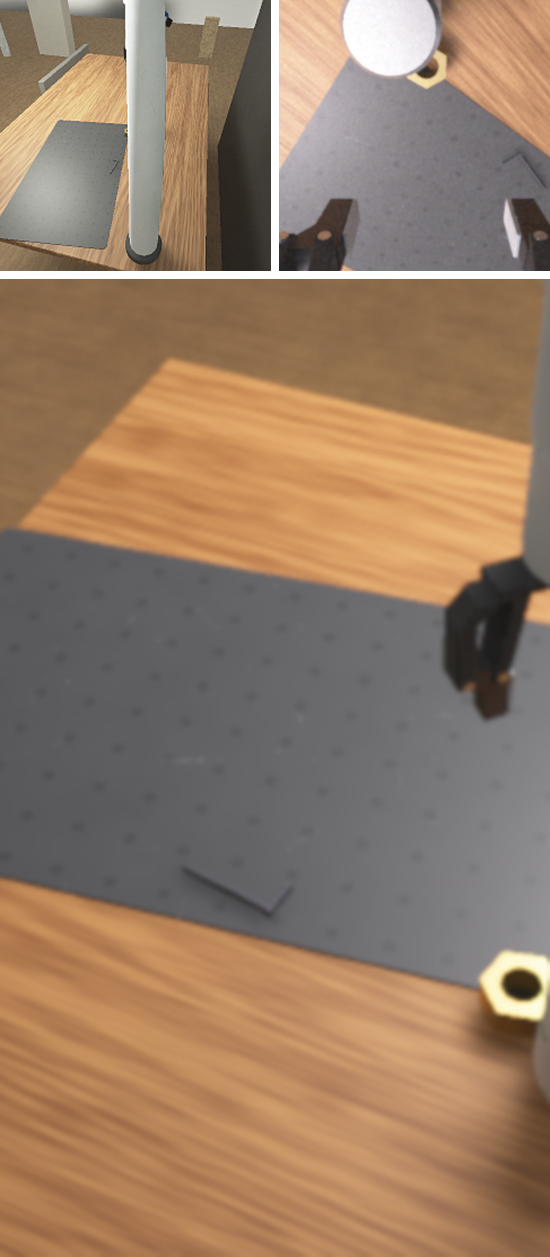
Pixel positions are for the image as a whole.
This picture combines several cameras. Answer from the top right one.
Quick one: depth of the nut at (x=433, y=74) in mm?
391 millimetres
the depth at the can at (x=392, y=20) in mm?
277 millimetres
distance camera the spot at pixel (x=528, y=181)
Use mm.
459 millimetres
